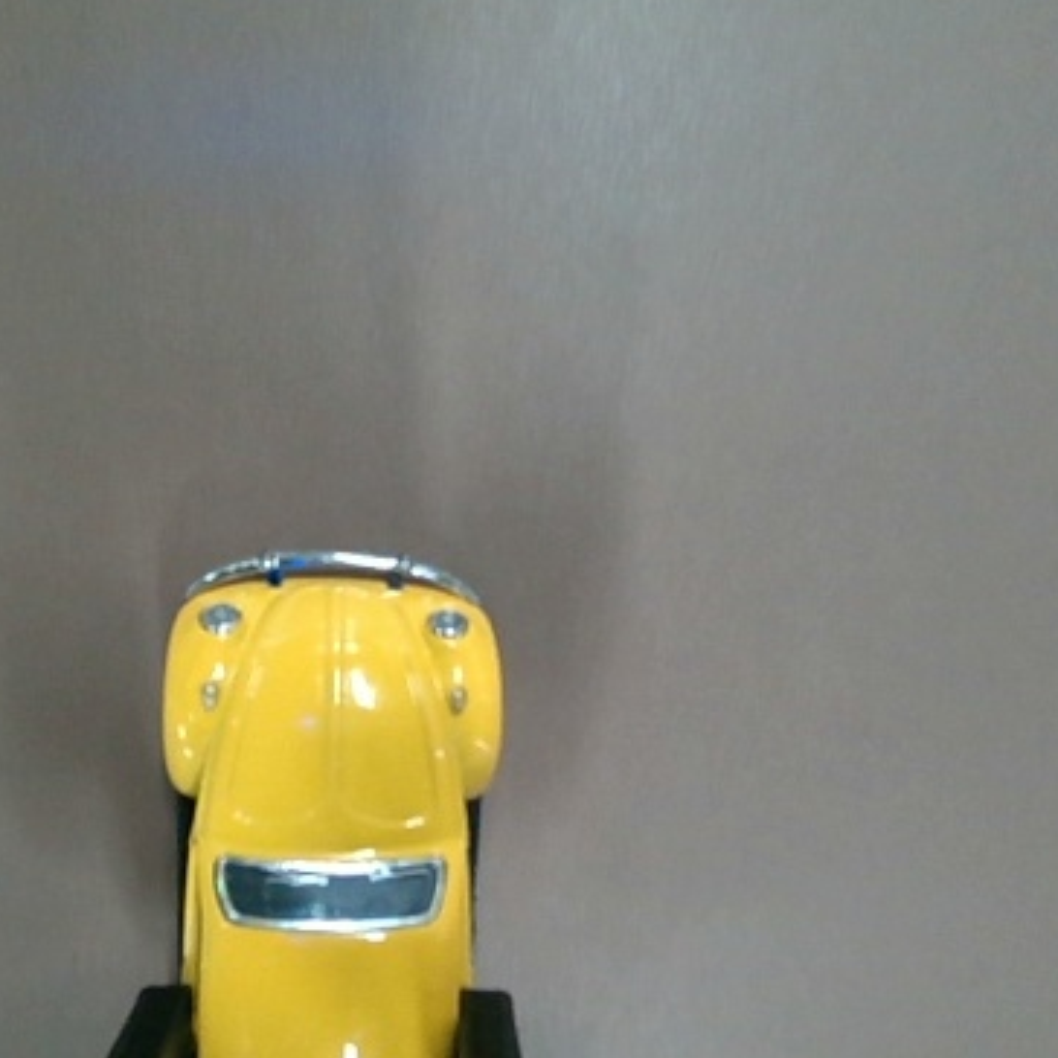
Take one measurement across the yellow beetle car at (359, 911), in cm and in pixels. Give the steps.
Real size ≈ 3.8 cm
Edges: (184, 911), (472, 911)
Size in the image = 472 - 184 = 288 px
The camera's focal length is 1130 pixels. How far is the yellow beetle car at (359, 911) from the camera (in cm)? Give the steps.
Depth = focal length · real size / size in the image = 1130 · 3.8 / 288 = 14.9 cm
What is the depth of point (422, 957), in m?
0.145
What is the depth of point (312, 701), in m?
0.144
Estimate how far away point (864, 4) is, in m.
0.156
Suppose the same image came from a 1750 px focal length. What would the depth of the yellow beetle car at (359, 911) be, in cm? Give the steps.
Depth = focal length · real size / size in the image = 1750 · 3.8 / 288 = 23.1 cm
